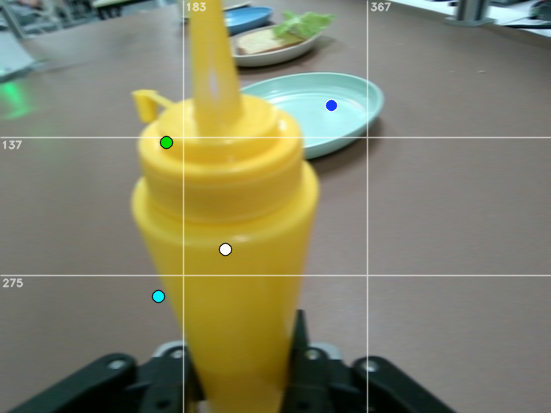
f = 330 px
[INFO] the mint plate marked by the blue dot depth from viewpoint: 40.8cm
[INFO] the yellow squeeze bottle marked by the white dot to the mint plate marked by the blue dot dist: 37.1cm
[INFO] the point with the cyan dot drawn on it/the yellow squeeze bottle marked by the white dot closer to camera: the yellow squeeze bottle marked by the white dot
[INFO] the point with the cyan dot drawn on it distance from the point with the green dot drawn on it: 19.2cm
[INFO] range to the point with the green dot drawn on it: 6.8cm
